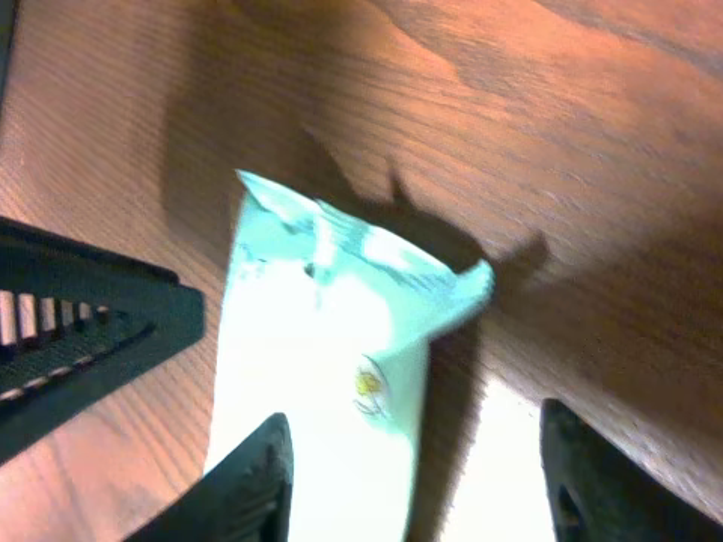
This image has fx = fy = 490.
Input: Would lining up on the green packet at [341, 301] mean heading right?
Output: No.
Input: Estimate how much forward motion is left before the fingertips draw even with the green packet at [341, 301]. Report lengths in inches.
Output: Around 1.1 in to go.
